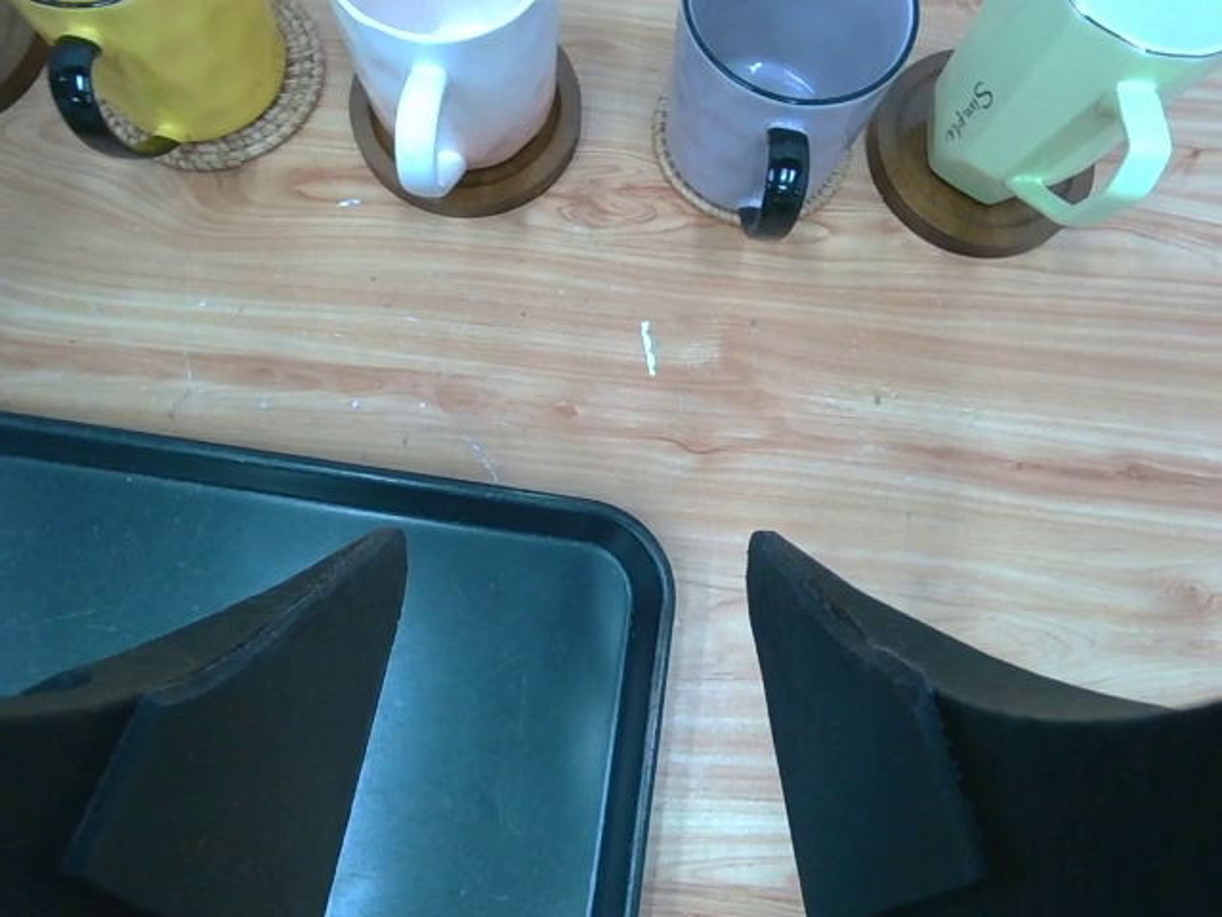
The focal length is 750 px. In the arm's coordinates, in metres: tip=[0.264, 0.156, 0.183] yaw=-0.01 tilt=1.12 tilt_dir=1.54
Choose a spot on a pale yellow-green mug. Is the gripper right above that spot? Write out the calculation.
Pale yellow-green mug: at (1051, 85)
Where the gripper would land: (570, 599)
Offset right in the image ≈ 0.174 m
Offset up in the image ≈ 0.181 m
Image right, in the arm's axes = (cos(yaw), sin(yaw)) = (cos(-0.01), sin(-0.01)) = (1.000, -0.010)
Image up, in the arm's axes = (-sin(yaw), cos(yaw)) = (0.010, 1.000)
Move = offset right × image right + offset up × image up = 0.174 × (1.000, -0.010) + 0.181 × (0.010, 1.000) = (0.176, 0.179) m
New position = tip + move = (0.264, 0.156) + (0.176, 0.179) = (0.440, 0.335) m
Length of the move = √(0.176² + 0.179²) = 0.251 m
Lined up (within 0.02 m)? 0.251 ≥ 0.02, so no
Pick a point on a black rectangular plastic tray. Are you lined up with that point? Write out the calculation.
Black rectangular plastic tray: at (506, 778)
Where the gripper would land: (570, 599)
Offset right in the image ≈ -0.024 m
Offset up in the image ≈ -0.070 m
Image right, in the arm's axes = (cos(yaw), sin(yaw)) = (cos(-0.01), sin(-0.01)) = (1.000, -0.010)
Image up, in the arm's axes = (-sin(yaw), cos(yaw)) = (0.010, 1.000)
Move = offset right × image right + offset up × image up = -0.024 × (1.000, -0.010) + (-0.070) × (0.010, 1.000) = (-0.025, -0.070) m
New position = tip + move = (0.264, 0.156) + (-0.025, -0.070) = (0.239, 0.086) m
Length of the move = √((-0.025)² + (-0.070)²) = 0.074 m
Lined up (within 0.02 m)? 0.074 ≥ 0.02, so no
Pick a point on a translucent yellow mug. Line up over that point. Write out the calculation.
Translucent yellow mug: at (188, 67)
Where the gripper would land: (570, 599)
Offset right in the image ≈ -0.156 m
Offset up in the image ≈ 0.205 m
Image right, in the arm's axes = (cos(yaw), sin(yaw)) = (cos(-0.01), sin(-0.01)) = (1.000, -0.010)
Image up, in the arm's axes = (-sin(yaw), cos(yaw)) = (0.010, 1.000)
Move = offset right × image right + offset up × image up = -0.156 × (1.000, -0.010) + 0.205 × (0.010, 1.000) = (-0.154, 0.207) m
New position = tip + move = (0.264, 0.156) + (-0.154, 0.207) = (0.110, 0.363) m
Length of the move = √((-0.154)² + 0.207²) = 0.258 m
Lined up before the move (within 0.02 m)? 0.258 ≥ 0.02, so no
